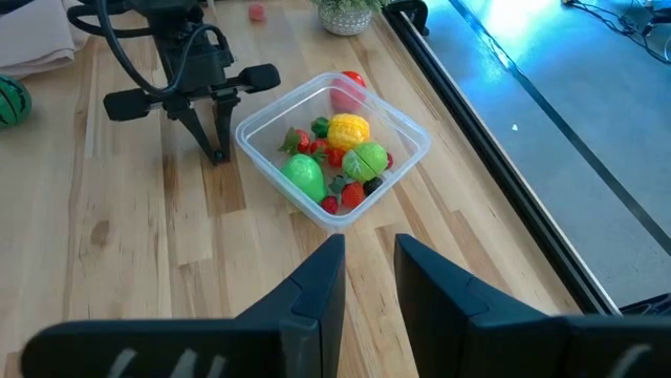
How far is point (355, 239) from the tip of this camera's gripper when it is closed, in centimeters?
28.6

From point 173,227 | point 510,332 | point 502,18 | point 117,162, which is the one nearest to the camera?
point 510,332

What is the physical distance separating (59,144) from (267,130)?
0.264 meters

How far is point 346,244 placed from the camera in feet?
1.275

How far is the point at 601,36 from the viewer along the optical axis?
2.602 metres

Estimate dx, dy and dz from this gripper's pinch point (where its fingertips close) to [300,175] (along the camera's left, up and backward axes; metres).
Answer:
(0.051, 0.035, -0.261)

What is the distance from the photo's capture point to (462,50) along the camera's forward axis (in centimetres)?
229.3

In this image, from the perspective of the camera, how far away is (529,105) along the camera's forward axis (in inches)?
80.70

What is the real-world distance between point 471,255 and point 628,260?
1.619 m

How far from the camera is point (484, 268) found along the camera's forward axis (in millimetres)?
391

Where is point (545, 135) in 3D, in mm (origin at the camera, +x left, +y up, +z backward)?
(-1179, 311, -1910)

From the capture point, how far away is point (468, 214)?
0.430 m

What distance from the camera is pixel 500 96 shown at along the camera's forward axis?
206.4 cm

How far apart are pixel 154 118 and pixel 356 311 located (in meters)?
0.367

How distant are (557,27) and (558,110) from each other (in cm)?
102.1

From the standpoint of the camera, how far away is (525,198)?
17.04 inches

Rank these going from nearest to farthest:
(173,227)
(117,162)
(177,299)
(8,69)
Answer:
(177,299) < (173,227) < (117,162) < (8,69)

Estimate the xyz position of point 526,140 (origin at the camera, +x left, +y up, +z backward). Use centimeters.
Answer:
(-105.2, 28.2, -187.8)

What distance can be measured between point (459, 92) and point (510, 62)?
83.02 inches

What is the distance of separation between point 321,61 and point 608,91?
2.481 m

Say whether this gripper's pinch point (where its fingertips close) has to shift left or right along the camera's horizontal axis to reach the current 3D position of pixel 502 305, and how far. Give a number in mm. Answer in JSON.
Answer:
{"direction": "right", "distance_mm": 20}

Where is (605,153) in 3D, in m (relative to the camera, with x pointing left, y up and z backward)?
(-1.500, 0.207, -1.882)

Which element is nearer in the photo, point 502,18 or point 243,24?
point 243,24

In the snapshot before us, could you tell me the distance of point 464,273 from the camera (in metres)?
0.076

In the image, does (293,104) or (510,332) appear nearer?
(510,332)

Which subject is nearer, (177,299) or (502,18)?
(177,299)

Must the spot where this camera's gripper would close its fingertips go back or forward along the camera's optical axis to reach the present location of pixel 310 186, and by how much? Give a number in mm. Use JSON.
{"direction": "forward", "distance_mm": 260}
